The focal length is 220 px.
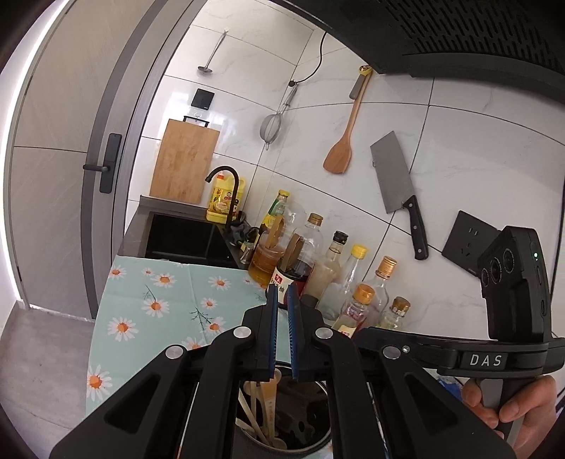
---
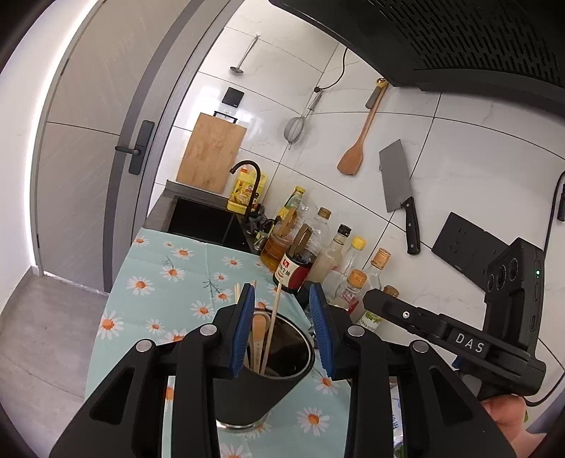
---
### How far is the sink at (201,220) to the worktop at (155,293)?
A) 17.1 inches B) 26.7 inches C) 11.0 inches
B

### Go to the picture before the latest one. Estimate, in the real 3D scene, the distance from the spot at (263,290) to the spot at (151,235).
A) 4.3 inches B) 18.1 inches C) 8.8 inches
B

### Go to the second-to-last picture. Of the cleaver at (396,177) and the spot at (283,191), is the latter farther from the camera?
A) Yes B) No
A

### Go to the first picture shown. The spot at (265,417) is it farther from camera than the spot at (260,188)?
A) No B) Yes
A

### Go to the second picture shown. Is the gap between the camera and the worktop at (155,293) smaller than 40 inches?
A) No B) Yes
B

